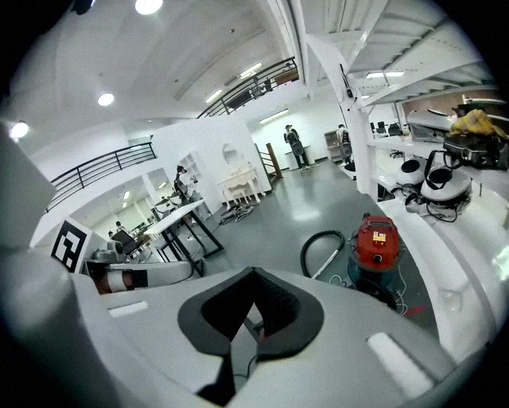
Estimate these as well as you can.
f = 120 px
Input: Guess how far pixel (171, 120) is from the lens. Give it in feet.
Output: 15.1 feet
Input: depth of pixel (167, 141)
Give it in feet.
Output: 10.6 feet
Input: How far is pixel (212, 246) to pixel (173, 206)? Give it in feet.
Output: 9.9 feet
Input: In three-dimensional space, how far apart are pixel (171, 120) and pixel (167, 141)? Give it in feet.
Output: 9.4 feet
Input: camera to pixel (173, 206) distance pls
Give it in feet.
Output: 12.3 feet
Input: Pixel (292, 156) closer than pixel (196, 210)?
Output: no
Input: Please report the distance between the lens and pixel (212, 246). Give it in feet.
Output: 5.8 feet
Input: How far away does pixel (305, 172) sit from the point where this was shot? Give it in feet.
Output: 12.0 feet
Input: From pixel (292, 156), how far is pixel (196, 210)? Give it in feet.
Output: 12.9 feet
